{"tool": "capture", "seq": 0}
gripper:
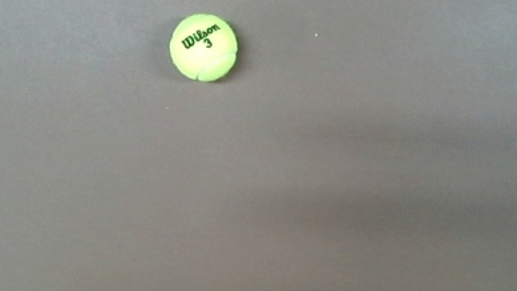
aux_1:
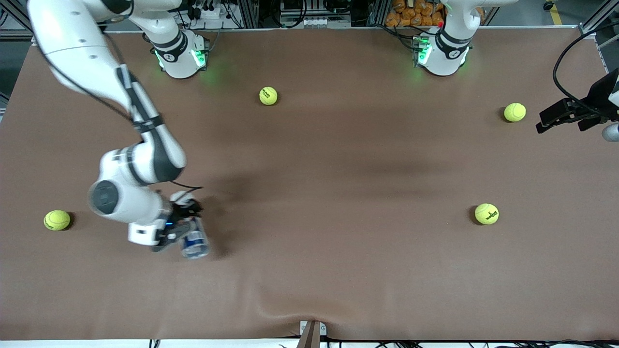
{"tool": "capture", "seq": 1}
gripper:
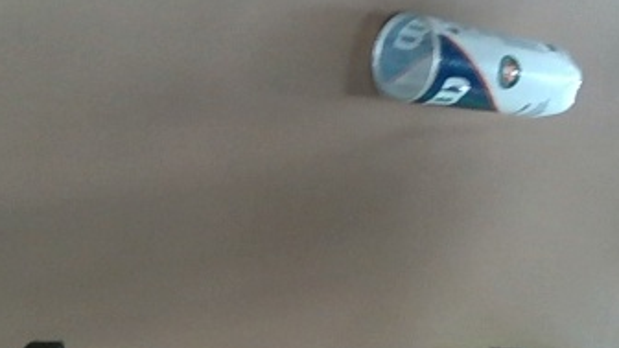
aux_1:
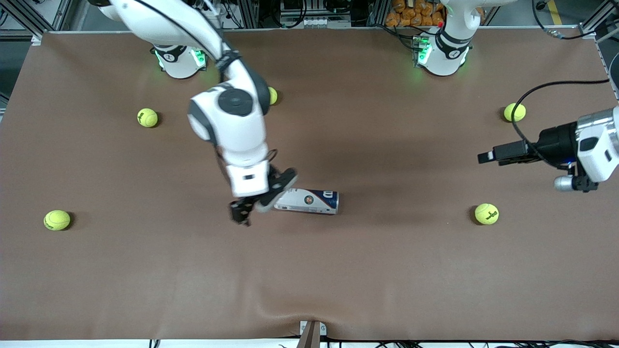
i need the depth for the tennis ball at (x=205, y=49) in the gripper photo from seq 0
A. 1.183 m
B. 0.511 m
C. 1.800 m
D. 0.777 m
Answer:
B
